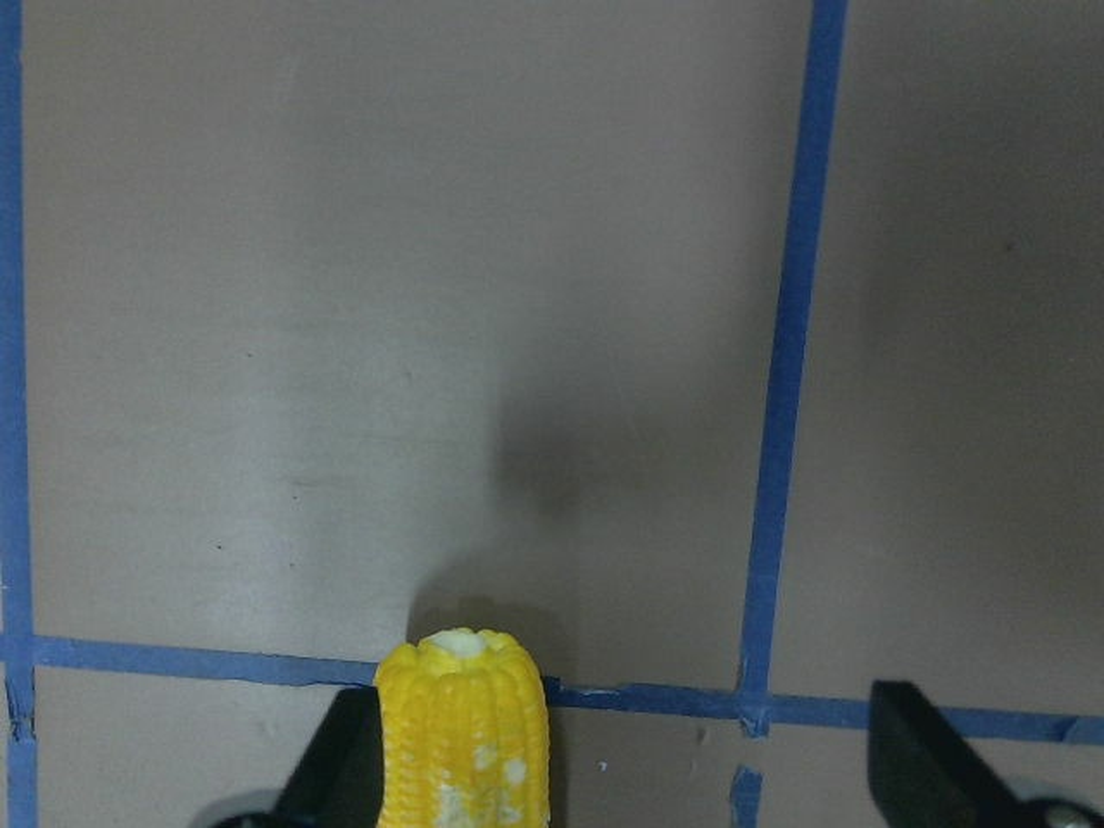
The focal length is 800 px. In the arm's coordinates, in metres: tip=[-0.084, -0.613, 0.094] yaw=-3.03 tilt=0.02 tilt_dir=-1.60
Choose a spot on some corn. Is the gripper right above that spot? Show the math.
Corn: pixel (461, 694)
Spot straight below the gripper: (597, 573)
Offset right in the image ~ -0.039 m
Offset up in the image ~ -0.021 m
Image right, in the arm's axes = (cos(yaw), sin(yaw)) = (cos(-3.03), sin(-3.03)) = (-0.994, -0.111)
Image up, in the arm's axes = (-sin(yaw), cos(yaw)) = (0.111, -0.994)
Move = offset right * image right + offset up * image up = -0.039 * (-0.994, -0.111) + (-0.021) * (0.111, -0.994) = (0.036, 0.025) m
Goal = tip + move = (-0.084, -0.613) + (0.036, 0.025) = (-0.048, -0.588) m
Distance to move = sqrt(0.036**2 + 0.025**2) = 0.044 m
Lined up (within 0.02 m)? 0.044 >= 0.02, so no
